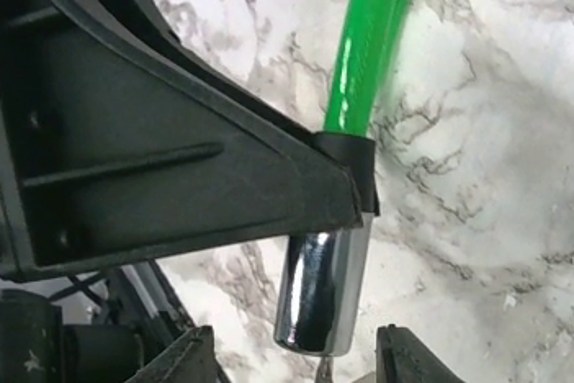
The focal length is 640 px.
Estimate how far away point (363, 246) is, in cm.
16.8
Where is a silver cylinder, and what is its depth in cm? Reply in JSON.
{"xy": [324, 267], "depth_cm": 16.4}
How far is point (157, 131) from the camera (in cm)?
15.8
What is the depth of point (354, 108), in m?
0.164
